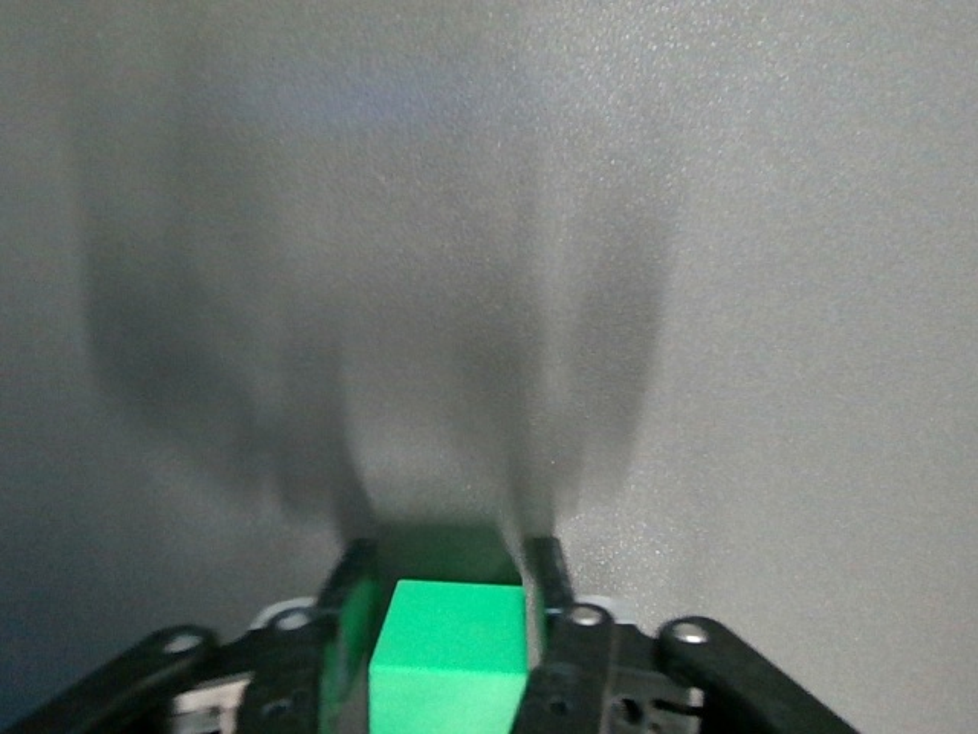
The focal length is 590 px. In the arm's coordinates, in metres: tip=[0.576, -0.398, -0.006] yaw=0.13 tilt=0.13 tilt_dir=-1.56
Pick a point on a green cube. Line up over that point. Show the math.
Green cube: at (450, 656)
Where the gripper would land: (456, 597)
Error right in the picture ≈ 0.003 m
Error up in the picture ≈ 0.013 m, ignoring height (the point only appears below the landing spot because of the viewpoint)
Picture right, in the arm's axes = (cos(yaw), sin(yaw)) = (cos(0.13), sin(0.13)) = (0.992, 0.130)
Picture up, in the arm's axes = (-sin(yaw), cos(yaw)) = (-0.130, 0.992)
Move = error right × picture right + error up × picture up = 0.003 × (0.992, 0.130) + 0.013 × (-0.130, 0.992) = (0.001, 0.013) m
Goal = tip + move = (0.576, -0.398) + (0.001, 0.013) = (0.577, -0.385) m
Length of the move = √(0.001² + 0.013²) = 0.013 m
Lined up already (within 0.02 m)? 0.013 < 0.02, so yes
